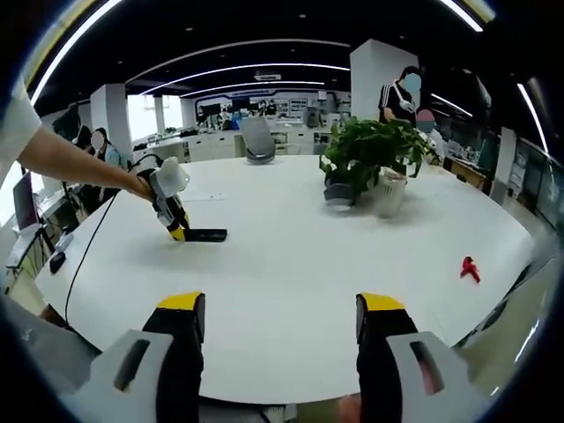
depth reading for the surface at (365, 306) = 89 millimetres
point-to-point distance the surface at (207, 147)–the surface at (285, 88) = 3241 millimetres
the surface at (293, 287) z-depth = 313 millimetres
